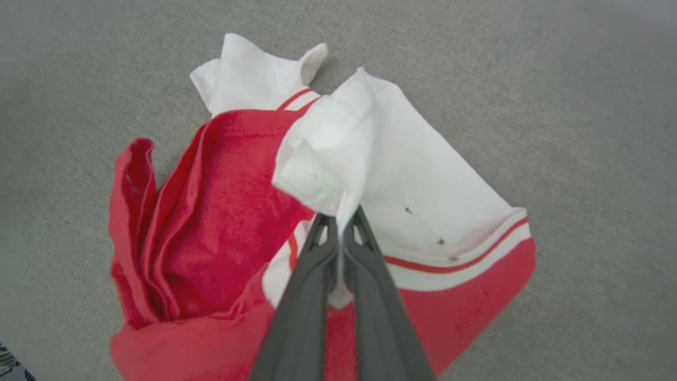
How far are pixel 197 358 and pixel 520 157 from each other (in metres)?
0.217

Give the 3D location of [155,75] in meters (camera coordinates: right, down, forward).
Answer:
(-0.135, -0.085, 0.204)

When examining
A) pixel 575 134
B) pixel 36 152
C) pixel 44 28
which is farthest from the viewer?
pixel 44 28

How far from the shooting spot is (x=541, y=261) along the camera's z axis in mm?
162

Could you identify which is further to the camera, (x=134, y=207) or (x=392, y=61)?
(x=392, y=61)

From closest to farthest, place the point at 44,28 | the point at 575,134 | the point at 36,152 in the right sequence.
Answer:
1. the point at 575,134
2. the point at 36,152
3. the point at 44,28

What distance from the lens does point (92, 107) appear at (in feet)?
0.663

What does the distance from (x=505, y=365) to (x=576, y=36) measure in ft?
0.771

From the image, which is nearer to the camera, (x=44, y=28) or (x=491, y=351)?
(x=491, y=351)

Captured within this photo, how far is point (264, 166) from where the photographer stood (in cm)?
16.5

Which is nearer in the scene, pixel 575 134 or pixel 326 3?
pixel 575 134

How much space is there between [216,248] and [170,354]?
0.184ft

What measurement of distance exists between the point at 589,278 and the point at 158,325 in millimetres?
240

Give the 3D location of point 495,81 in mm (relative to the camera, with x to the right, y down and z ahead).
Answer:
(108, -75, 192)

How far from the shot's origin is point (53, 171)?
7.73 inches

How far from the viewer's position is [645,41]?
0.206 metres

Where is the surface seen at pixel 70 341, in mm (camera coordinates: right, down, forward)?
(-178, 101, 176)

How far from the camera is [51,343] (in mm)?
176

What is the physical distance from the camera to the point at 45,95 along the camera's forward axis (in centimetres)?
20.9

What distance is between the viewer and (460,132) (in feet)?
0.599

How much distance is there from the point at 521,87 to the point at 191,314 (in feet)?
0.824

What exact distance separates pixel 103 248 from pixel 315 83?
181 mm

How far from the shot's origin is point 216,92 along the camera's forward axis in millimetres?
183
